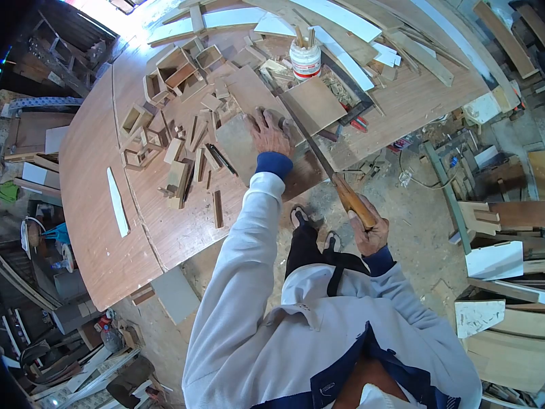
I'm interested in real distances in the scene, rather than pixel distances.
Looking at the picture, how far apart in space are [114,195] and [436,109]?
1210mm

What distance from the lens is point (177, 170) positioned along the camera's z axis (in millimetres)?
581

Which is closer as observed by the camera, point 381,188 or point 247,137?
point 247,137

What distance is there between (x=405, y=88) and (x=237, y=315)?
0.702m

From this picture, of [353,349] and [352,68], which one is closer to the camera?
[353,349]

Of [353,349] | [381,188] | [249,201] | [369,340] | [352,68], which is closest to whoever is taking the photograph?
[353,349]

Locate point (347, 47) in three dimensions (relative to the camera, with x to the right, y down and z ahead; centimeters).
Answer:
(20.8, -46.4, 45.6)

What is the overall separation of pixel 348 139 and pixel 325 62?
0.247m

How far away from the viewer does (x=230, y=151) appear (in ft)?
1.731

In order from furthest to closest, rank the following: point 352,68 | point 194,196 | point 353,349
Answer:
1. point 194,196
2. point 352,68
3. point 353,349

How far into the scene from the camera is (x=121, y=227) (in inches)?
26.30

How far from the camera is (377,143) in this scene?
49.2 cm

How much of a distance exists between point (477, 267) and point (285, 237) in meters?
1.624

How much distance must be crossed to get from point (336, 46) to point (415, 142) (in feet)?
3.375

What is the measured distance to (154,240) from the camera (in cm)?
64.7

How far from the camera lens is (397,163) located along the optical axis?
1.165 m

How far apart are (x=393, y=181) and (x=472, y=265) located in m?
1.019

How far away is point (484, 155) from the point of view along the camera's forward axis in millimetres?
885

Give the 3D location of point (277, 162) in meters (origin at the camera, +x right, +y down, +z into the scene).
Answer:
(0.010, -0.093, 0.458)

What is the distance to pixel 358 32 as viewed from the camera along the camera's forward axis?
0.436 meters

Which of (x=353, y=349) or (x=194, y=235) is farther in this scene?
(x=194, y=235)

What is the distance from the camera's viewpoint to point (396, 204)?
119.3 centimetres

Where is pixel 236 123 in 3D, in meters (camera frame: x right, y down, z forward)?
(-0.099, -0.216, 0.531)
